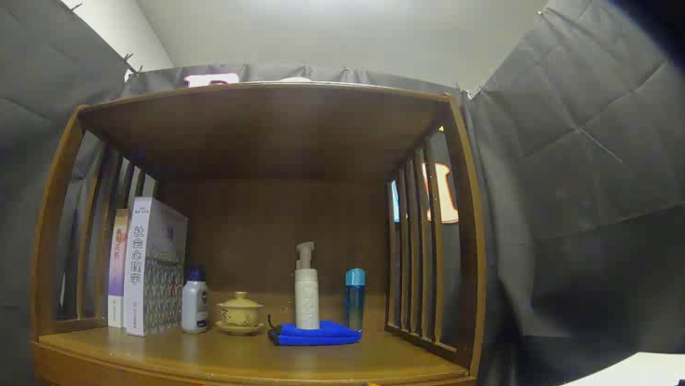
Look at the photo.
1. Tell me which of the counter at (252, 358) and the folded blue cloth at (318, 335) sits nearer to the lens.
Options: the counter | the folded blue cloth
the counter
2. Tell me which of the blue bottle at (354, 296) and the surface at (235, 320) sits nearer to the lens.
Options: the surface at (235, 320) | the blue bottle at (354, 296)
the surface at (235, 320)
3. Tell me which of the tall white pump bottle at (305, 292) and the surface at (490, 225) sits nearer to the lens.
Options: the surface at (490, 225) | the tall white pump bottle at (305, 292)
the tall white pump bottle at (305, 292)
